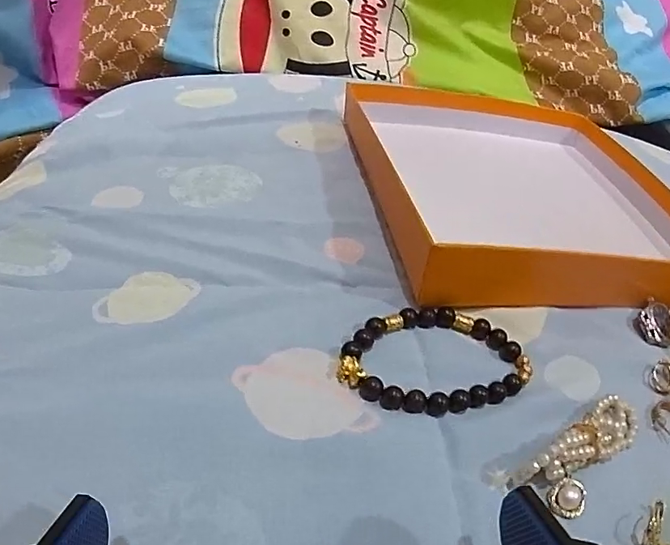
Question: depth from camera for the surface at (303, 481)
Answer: 5.5 inches

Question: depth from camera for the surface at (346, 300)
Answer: 8.1 inches

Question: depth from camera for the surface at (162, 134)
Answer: 12.6 inches

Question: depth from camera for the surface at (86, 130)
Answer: 12.9 inches

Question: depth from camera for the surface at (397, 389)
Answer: 6.5 inches

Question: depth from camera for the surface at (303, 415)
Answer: 6.3 inches

